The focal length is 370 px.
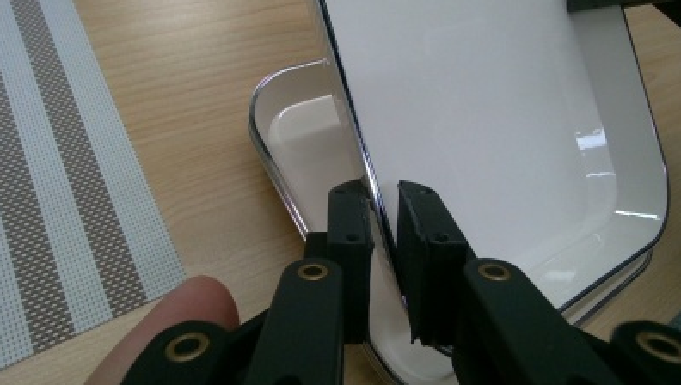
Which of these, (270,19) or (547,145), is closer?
(547,145)

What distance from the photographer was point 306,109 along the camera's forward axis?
18.6 centimetres

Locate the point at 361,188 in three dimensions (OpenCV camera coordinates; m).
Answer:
(0.006, -0.001, 0.102)

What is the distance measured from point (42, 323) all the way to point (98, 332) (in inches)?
0.68

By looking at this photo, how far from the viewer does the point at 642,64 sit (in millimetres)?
300

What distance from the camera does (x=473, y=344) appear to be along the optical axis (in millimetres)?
68

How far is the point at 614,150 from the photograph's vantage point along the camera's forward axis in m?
0.18

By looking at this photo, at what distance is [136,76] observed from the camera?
181 mm

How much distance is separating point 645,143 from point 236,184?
19.5cm

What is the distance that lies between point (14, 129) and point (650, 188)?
0.29 meters

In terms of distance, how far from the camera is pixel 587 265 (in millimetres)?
158

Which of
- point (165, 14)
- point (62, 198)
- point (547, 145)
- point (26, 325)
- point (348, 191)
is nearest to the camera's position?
point (348, 191)

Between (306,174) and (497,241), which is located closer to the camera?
(497,241)

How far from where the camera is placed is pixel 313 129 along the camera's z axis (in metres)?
0.18

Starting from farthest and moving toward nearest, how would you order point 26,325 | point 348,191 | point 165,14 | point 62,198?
1. point 165,14
2. point 62,198
3. point 26,325
4. point 348,191

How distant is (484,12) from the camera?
15.2 cm

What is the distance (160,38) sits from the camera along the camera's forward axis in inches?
7.72

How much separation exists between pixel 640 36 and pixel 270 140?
1.148 feet

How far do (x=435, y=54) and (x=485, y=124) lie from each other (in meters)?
0.04

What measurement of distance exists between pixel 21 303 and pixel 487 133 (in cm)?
17.7

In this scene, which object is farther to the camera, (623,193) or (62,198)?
(623,193)

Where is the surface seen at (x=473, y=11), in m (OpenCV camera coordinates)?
(0.054, -0.073, 0.149)

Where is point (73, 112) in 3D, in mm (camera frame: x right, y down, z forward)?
(-116, -35, 163)
